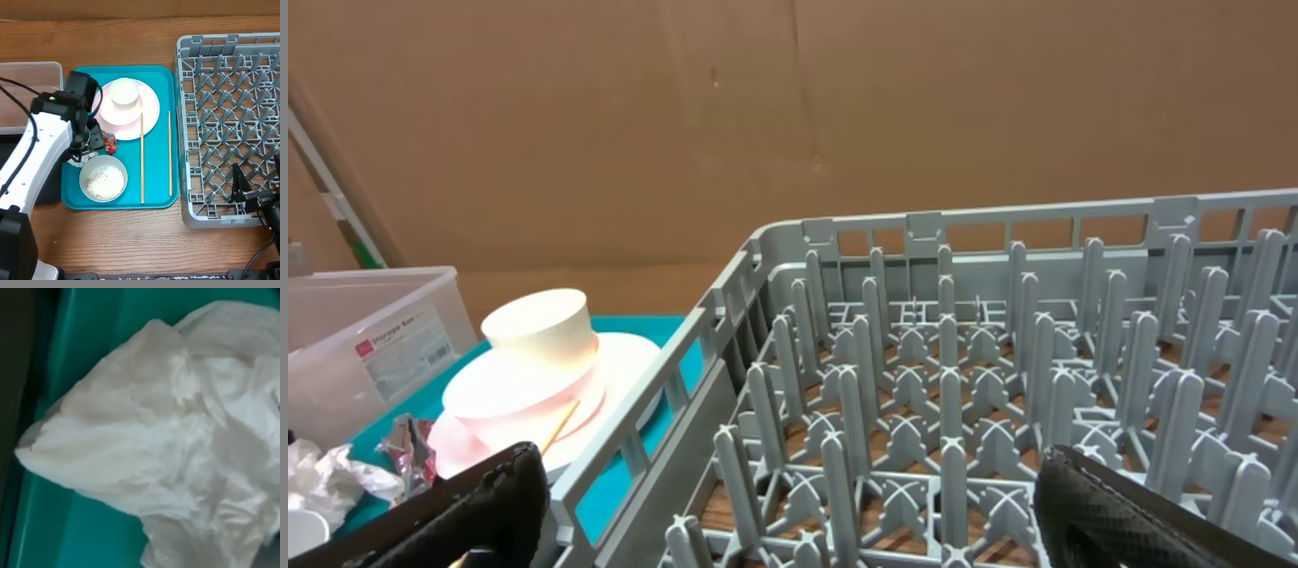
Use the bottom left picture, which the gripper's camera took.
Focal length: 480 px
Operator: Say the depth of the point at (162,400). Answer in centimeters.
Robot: about 12.8cm
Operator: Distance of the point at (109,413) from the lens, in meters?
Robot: about 0.132m
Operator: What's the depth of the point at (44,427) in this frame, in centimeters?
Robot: about 14.0cm
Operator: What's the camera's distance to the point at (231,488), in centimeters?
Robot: about 12.8cm
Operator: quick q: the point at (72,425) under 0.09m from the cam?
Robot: no
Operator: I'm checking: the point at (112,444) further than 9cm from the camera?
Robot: yes
